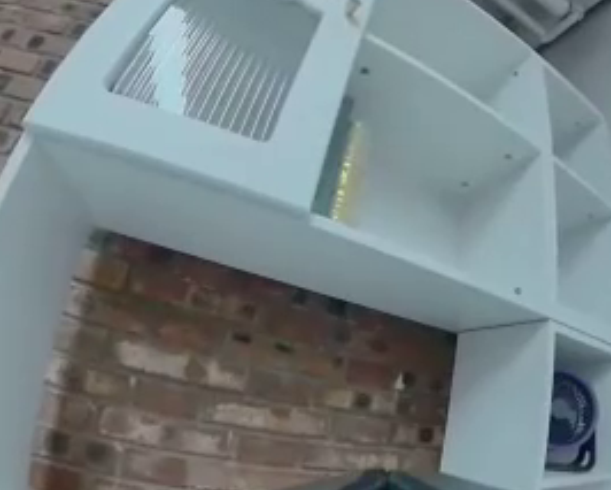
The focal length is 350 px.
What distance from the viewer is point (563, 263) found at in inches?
28.64

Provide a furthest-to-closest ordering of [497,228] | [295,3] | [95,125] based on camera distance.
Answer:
[497,228] > [295,3] > [95,125]

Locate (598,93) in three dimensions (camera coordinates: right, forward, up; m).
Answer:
(1.048, 0.978, 0.617)

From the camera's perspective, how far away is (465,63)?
78.4cm

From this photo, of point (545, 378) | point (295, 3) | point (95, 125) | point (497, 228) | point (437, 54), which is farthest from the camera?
point (437, 54)

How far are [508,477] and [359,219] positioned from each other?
54.0 centimetres

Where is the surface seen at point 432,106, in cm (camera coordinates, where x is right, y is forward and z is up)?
(21.8, 58.1, 25.3)

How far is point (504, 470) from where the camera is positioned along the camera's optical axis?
1.376 ft

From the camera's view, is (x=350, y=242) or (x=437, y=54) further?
(x=437, y=54)

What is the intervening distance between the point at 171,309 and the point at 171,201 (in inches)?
10.85

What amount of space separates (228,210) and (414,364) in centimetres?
54.4

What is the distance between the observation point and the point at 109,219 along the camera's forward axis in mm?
520

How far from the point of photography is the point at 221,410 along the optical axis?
58.3 centimetres

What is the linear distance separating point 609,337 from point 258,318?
0.691m

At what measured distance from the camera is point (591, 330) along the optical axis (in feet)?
1.561

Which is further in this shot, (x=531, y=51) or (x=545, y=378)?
(x=531, y=51)

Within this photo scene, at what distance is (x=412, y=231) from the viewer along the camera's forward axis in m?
0.721

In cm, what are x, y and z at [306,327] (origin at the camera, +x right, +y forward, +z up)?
(-0.1, 67.3, -16.1)

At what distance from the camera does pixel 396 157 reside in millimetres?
724

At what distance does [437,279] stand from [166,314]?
46.4cm

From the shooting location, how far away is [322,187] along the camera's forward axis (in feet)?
1.591

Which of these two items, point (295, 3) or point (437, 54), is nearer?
point (295, 3)

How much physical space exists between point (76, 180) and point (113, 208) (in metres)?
0.068
